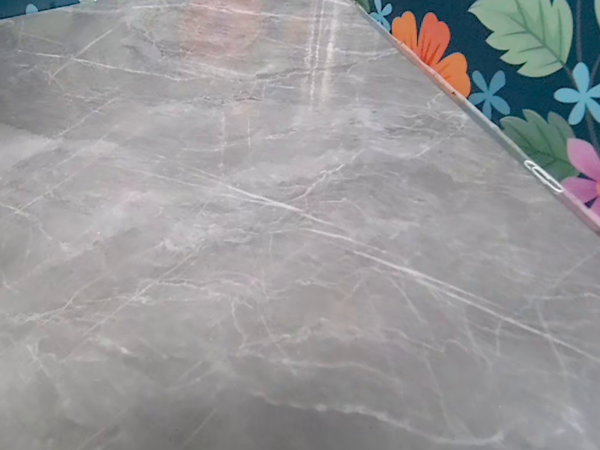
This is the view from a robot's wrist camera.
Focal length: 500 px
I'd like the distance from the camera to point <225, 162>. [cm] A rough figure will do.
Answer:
27 centimeters
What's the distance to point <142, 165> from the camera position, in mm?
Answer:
262 millimeters
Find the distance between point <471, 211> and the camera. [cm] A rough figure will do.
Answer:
27 centimeters
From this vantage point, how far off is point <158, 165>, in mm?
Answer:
263 millimeters
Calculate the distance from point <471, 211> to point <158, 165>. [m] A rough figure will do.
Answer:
0.15 meters
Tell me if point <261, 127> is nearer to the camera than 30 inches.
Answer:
Yes
